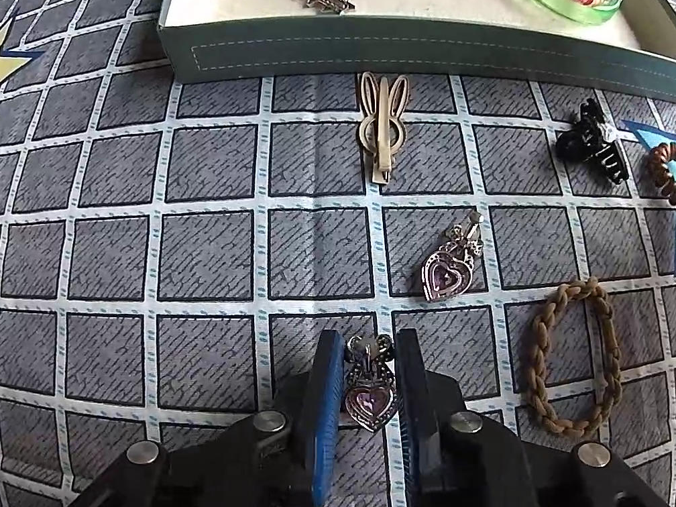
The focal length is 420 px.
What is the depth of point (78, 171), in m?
0.15
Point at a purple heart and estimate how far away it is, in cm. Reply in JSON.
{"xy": [370, 397], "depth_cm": 12.8}
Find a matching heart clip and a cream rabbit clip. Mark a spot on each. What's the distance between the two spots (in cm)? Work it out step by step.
Matching heart clip: at (450, 271), depth: about 14.8 cm
Cream rabbit clip: at (383, 122), depth: about 16.7 cm
Gap across the image: about 6.4 cm
Depth gap = 16.7 - 14.8 = 1.9 cm
Distance = sqrt(gap across the image^2 + depth gap^2) = sqrt(6.4^2 + 1.9^2) = 6.7 cm
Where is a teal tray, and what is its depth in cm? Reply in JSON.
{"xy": [426, 49], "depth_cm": 16.5}
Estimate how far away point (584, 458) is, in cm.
6.4
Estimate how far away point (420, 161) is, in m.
0.17
